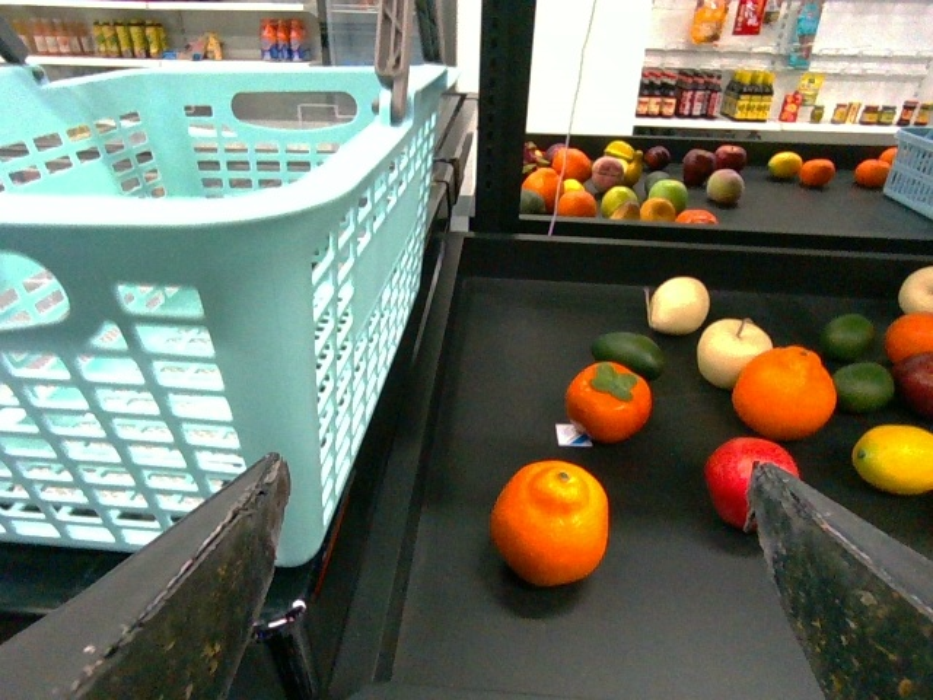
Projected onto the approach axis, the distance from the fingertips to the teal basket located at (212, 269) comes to 3 in.
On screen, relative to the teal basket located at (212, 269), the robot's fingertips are lower.
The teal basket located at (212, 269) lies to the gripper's left.
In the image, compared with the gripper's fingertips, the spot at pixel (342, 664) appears lower.
